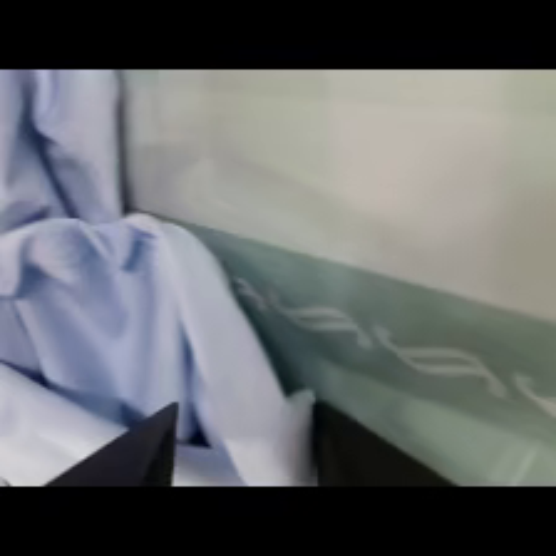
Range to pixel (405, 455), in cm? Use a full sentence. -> The z-distance from the camera to pixel (405, 455) is 14.9 cm.
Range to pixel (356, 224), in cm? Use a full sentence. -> The z-distance from the camera to pixel (356, 224) is 14.9 cm.
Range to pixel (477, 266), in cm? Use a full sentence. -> The z-distance from the camera to pixel (477, 266) is 13.1 cm.
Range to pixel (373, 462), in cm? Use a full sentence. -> The z-distance from the camera to pixel (373, 462) is 14.5 cm.
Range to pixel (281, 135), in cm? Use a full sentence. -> The z-distance from the camera to pixel (281, 135) is 15.2 cm.
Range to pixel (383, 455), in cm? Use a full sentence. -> The z-distance from the camera to pixel (383, 455) is 14.9 cm.
